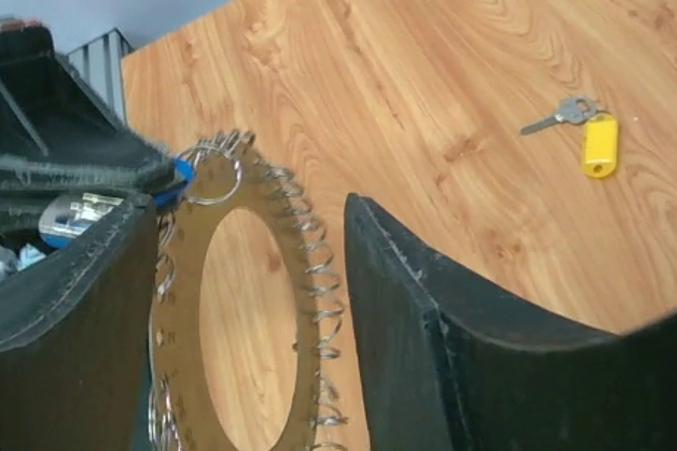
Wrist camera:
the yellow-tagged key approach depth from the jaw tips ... 0.203 metres
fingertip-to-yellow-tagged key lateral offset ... right: 0.247 metres
